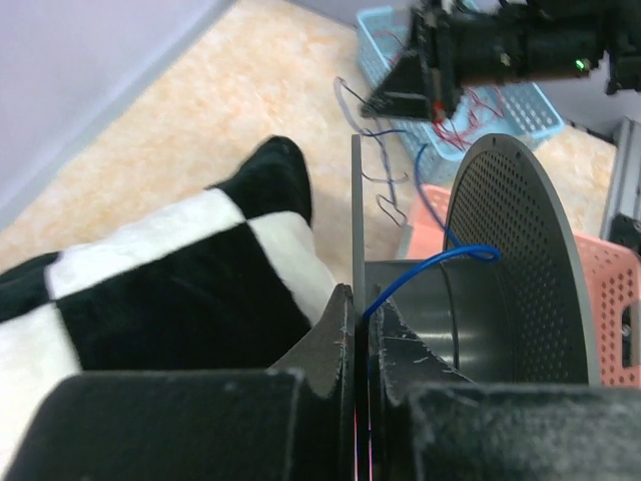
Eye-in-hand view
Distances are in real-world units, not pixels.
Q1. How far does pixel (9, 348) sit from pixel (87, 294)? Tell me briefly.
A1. Looks like 5.4 centimetres.

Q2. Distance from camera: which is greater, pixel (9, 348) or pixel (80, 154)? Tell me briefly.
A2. My answer is pixel (80, 154).

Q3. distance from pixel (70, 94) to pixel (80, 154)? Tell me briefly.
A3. About 8.0 centimetres apart.

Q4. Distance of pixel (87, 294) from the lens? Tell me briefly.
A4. The camera is 32.7 centimetres from pixel (87, 294).

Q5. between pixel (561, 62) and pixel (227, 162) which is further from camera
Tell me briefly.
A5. Looks like pixel (227, 162).

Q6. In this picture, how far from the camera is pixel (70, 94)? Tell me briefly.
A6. Close to 60.9 centimetres.

